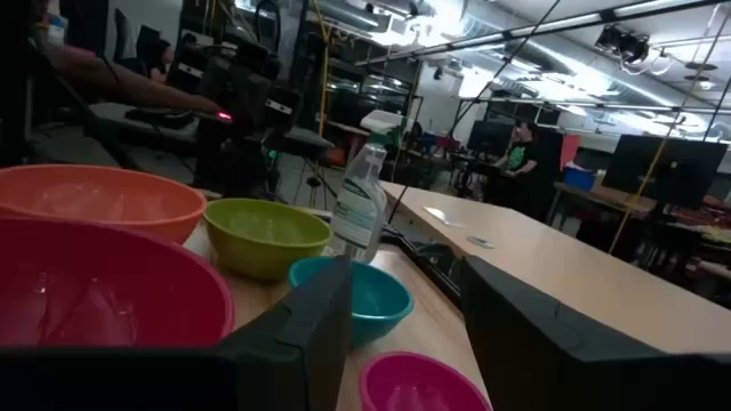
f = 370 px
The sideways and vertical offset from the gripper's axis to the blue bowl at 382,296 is 0.9 centimetres right and 21.9 centimetres down.
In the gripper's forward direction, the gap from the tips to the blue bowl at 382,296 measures 31.0 centimetres.
